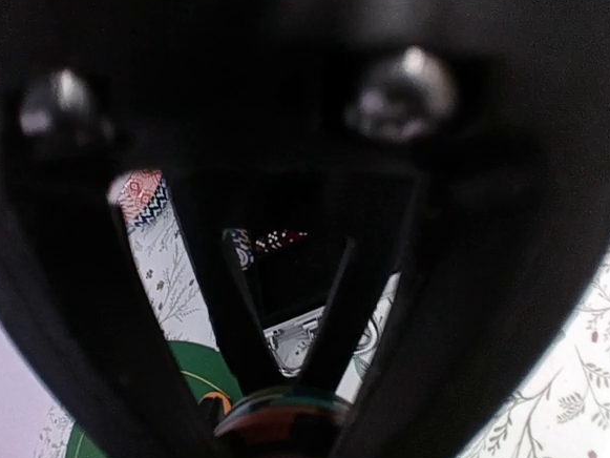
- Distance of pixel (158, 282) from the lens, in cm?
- Around 46.8 centimeters
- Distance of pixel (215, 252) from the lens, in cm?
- Around 8.5 centimeters
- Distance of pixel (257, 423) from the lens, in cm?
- Around 6.4 centimeters
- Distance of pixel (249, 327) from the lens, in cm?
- Around 8.9 centimeters
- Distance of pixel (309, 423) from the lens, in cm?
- Around 6.5 centimeters
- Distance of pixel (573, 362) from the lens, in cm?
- Around 19.8 centimeters
